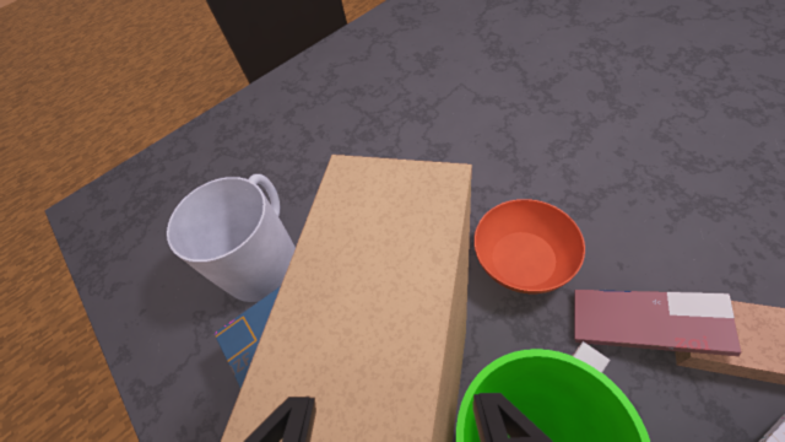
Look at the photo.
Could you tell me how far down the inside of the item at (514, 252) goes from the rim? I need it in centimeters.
3
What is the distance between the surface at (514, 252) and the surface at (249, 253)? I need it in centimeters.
27
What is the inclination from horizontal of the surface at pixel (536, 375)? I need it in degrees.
87
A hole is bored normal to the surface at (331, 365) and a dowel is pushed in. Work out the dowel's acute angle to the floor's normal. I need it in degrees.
0
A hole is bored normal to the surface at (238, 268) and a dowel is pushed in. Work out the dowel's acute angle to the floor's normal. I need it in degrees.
89
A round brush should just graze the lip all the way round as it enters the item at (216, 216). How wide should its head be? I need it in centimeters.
9
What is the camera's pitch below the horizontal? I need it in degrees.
56
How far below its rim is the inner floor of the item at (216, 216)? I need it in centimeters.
10
